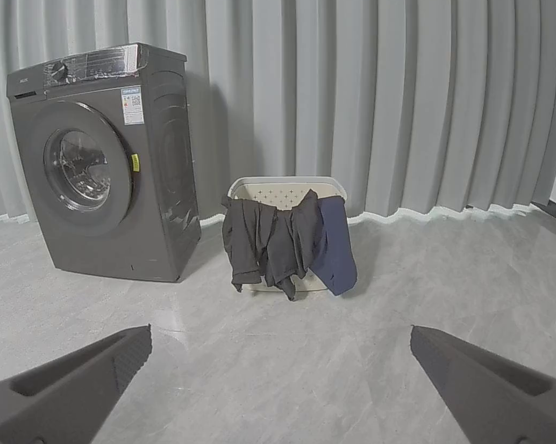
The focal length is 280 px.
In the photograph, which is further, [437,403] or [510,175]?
[510,175]

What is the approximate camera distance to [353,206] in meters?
1.442

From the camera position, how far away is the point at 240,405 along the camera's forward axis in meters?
0.617

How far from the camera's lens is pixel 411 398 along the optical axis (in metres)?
0.606

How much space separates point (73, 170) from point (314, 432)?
3.746 ft

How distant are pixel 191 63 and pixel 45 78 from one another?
64.2 cm

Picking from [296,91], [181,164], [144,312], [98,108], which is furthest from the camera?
[296,91]

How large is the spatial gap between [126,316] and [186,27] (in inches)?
47.75

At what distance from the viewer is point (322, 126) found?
1.269 metres

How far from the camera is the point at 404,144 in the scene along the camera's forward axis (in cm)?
131.7

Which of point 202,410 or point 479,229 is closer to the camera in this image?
point 202,410

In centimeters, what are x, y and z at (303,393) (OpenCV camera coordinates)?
(6.2, 43.0, 64.8)

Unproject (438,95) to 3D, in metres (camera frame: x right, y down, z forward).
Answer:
(0.803, -0.609, 1.184)

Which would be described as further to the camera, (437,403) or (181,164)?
(181,164)

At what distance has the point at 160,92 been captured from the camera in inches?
31.91

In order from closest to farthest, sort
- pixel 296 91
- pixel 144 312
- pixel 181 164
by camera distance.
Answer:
pixel 144 312
pixel 181 164
pixel 296 91

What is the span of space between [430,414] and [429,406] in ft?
0.081

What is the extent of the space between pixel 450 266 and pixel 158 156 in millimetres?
1208

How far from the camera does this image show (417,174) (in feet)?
4.613

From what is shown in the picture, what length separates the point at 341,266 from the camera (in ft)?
2.758

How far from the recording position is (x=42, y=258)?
3.685 feet

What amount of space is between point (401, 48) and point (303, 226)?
988 millimetres

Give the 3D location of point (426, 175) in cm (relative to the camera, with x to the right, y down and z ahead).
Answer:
(79.4, -23.4, 138.1)
